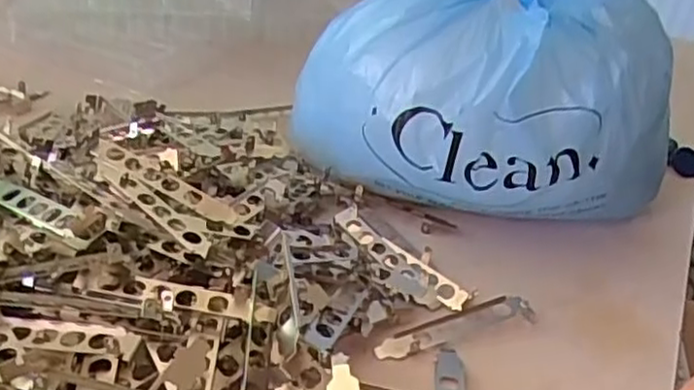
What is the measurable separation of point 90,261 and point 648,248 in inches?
17.91

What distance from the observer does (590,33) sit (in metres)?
0.529

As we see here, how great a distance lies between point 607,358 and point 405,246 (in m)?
0.170

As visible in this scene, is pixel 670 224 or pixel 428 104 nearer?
pixel 428 104

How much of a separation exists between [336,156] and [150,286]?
24.0cm

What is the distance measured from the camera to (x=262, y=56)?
88.8cm

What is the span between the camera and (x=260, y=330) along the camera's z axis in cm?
42.5

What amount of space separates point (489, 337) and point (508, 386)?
4.1cm

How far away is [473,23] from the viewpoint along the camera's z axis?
542 millimetres

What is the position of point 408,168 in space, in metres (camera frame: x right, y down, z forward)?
(0.048, -0.021, 0.552)

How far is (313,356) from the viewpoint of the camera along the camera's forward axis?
0.421 meters

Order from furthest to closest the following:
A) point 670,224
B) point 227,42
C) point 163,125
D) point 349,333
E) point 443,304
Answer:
1. point 227,42
2. point 670,224
3. point 163,125
4. point 443,304
5. point 349,333

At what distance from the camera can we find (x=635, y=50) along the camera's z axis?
1.771 ft

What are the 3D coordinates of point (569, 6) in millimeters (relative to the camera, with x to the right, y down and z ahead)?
(168, -143, 539)

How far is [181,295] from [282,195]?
0.141 meters

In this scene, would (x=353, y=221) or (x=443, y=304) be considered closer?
(x=443, y=304)

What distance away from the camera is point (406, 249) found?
567 millimetres

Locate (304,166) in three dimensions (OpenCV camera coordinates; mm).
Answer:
(-38, -26, 644)

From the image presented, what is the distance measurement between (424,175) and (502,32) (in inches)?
4.74

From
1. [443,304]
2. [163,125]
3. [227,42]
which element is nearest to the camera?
[443,304]

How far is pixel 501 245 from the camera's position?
606 millimetres

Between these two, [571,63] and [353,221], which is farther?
[353,221]

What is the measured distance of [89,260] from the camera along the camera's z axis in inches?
16.82
